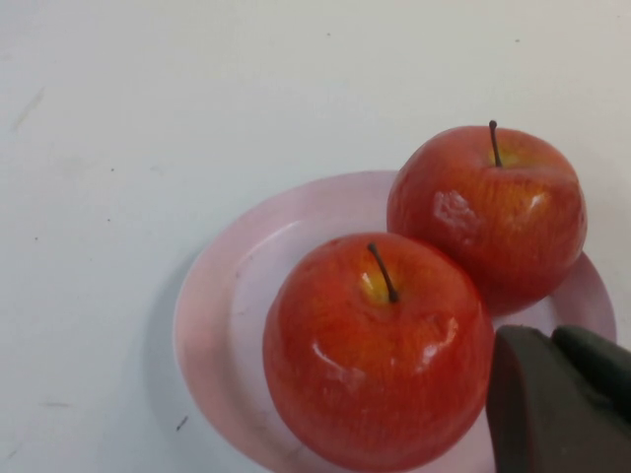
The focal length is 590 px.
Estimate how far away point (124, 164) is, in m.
0.408
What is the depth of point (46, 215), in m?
0.373
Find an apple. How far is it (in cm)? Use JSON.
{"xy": [494, 197], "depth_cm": 22.2}
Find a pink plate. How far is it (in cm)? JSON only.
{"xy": [235, 278], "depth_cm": 30.6}
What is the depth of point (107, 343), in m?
0.291
